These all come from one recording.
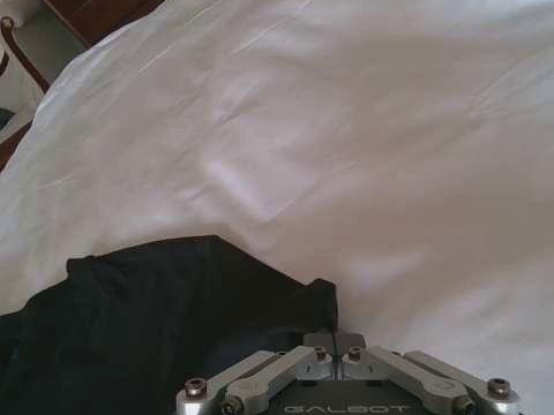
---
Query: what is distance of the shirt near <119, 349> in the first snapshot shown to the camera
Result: 34.7 cm.
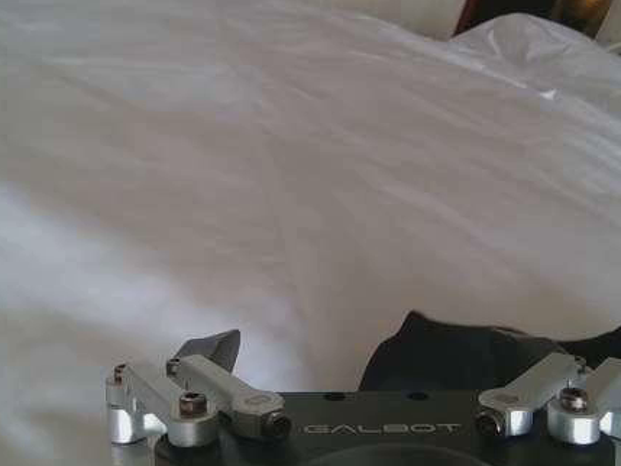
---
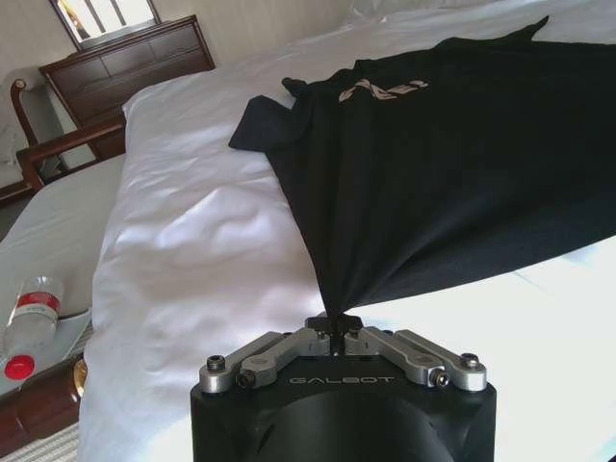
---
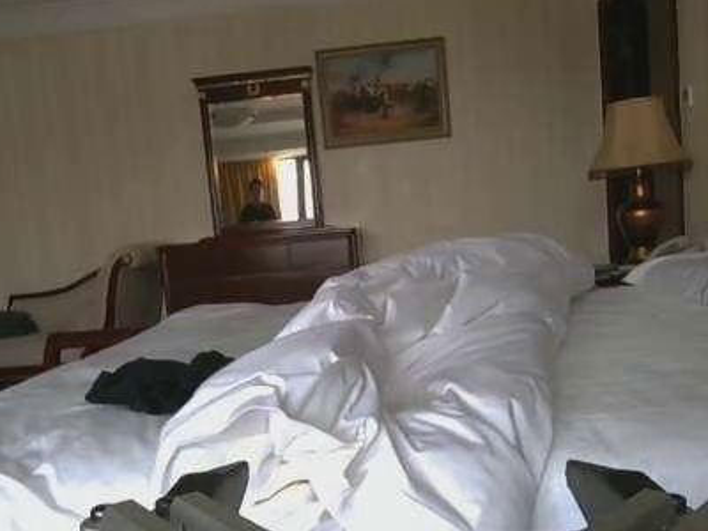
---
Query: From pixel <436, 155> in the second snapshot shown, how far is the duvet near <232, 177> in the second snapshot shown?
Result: 25.7 cm.
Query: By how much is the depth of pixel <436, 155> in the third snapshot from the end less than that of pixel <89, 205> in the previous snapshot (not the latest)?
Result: 56.9 cm.
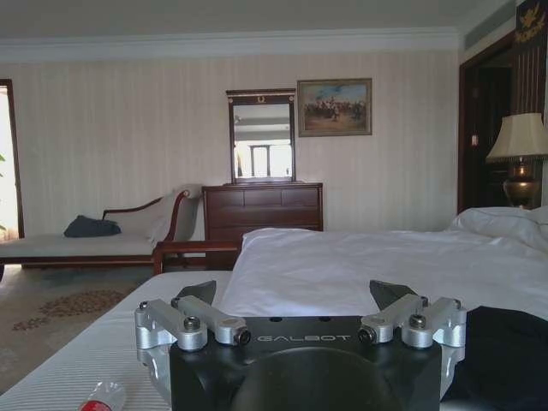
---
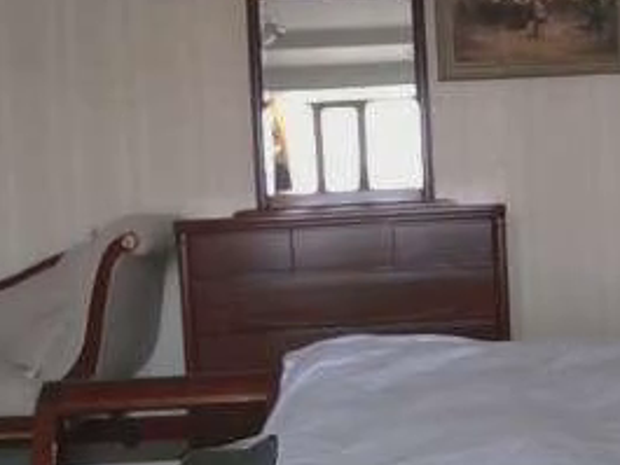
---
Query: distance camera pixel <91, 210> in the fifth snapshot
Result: 373.6 cm.
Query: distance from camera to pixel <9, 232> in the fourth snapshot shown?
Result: 464.5 cm.
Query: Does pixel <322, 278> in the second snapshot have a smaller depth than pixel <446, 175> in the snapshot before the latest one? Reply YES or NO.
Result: YES.
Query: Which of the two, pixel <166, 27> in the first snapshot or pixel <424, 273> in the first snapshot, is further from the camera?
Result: Pixel <166, 27> in the first snapshot.
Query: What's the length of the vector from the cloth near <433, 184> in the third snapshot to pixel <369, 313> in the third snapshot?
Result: 14.8 cm.
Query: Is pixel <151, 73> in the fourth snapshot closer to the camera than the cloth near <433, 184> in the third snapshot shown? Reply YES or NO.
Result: NO.
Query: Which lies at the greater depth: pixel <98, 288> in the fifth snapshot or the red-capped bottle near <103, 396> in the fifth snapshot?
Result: Pixel <98, 288> in the fifth snapshot.
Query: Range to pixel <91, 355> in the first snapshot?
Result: 36.3 cm.
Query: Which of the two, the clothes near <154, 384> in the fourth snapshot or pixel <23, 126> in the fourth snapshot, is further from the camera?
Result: Pixel <23, 126> in the fourth snapshot.
